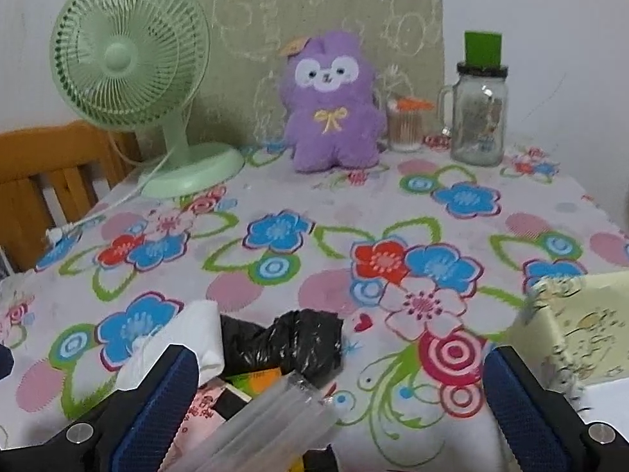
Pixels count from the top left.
Does a band rising from the image's bottom edge touch the purple plush toy before it touches the green lid?
yes

If a robot that mixes up left and right were told to grab the one on the left in this view, which of the green desk fan or the green lid would it grab?
the green lid

Suppose the image were accidentally flipped horizontally. Would the green desk fan then show up to the left or right of the purple plush toy?
right

Would a hand coming straight in from the right edge of the frame pass the purple plush toy's horizontal position before reaching the green lid's?
no

If a scanner read this picture from top to bottom, which of the green lid or the purple plush toy would get scanned first?
the green lid

